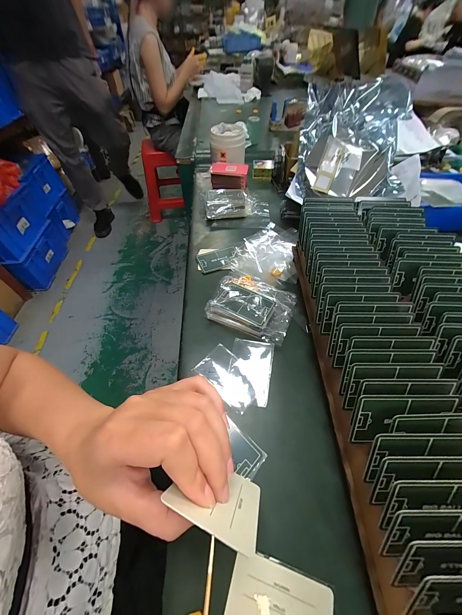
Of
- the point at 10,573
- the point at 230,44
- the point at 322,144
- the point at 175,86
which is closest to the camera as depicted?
the point at 10,573

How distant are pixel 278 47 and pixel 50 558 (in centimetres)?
270.2

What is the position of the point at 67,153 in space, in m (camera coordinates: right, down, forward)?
(-1.017, -0.960, 1.431)

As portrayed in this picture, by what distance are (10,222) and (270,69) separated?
1.560m

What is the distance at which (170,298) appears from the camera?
135.2cm

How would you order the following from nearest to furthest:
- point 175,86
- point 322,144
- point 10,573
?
point 10,573 → point 322,144 → point 175,86

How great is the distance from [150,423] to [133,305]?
1.318 m

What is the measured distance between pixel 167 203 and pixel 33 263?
981 millimetres

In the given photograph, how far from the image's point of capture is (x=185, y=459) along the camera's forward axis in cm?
12.4

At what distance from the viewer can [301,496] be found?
238 millimetres

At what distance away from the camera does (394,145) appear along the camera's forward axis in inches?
19.74

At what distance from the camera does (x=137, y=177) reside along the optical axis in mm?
2457

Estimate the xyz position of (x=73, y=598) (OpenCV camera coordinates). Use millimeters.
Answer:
(-165, 304, 240)

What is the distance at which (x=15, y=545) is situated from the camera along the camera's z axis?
18.4 cm

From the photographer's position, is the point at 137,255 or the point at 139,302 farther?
the point at 137,255

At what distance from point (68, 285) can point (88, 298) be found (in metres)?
0.180

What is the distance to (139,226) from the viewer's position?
187.2 cm

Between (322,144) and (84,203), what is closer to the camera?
(322,144)

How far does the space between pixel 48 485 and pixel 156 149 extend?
6.240ft

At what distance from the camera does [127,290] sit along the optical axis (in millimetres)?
1398

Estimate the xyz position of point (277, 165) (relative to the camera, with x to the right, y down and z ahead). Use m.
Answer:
(0.127, -0.386, 0.623)

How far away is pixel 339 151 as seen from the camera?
1.623 ft

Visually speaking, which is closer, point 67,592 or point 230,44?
point 67,592
